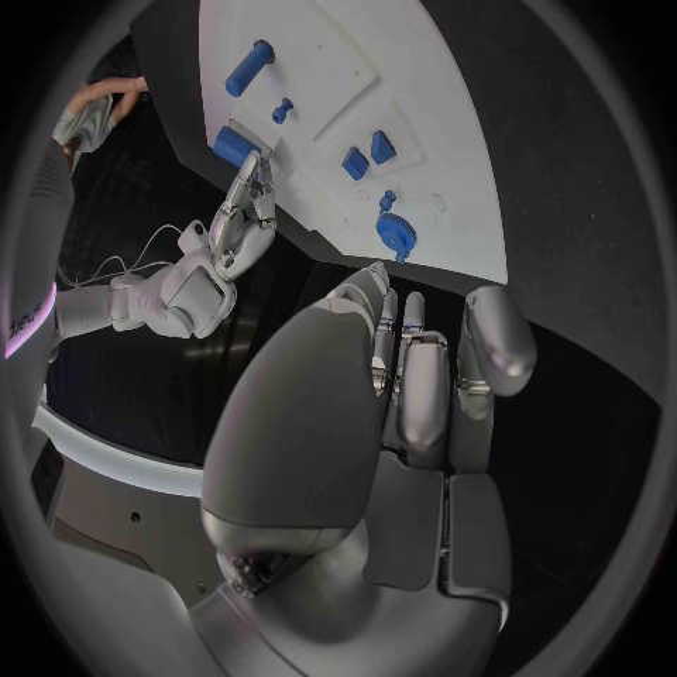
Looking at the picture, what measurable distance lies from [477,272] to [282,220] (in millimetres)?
500

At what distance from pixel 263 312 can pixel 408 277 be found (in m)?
0.952

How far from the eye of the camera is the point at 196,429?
105.0 cm

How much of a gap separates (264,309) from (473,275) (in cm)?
109.9

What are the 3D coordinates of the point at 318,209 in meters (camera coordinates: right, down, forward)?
(-0.039, -0.189, 0.311)

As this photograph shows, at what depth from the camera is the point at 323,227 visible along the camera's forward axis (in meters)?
0.377

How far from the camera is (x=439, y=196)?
0.153 meters

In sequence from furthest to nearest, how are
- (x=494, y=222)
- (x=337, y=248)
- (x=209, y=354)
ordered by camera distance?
(x=209, y=354)
(x=337, y=248)
(x=494, y=222)

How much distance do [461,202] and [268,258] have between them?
41.38 inches

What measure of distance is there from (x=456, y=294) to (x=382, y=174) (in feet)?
0.776

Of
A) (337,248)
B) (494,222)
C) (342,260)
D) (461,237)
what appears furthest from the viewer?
(342,260)

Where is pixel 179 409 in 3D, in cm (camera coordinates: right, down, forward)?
(-102.3, 35.7, 92.9)

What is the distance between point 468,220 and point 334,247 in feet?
1.226

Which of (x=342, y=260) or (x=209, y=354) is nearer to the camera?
(x=342, y=260)

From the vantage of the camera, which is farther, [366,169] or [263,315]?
[263,315]

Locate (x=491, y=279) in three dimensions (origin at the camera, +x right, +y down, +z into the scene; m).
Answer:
(0.201, -0.064, 0.198)

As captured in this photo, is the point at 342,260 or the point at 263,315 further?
the point at 263,315

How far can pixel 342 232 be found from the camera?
35.3 centimetres

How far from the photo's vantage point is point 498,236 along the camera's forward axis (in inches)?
5.50

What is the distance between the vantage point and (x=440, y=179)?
5.28 inches

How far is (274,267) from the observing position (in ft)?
3.439

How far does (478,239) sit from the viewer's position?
0.163 m

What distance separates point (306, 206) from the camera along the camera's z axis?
31.5 centimetres
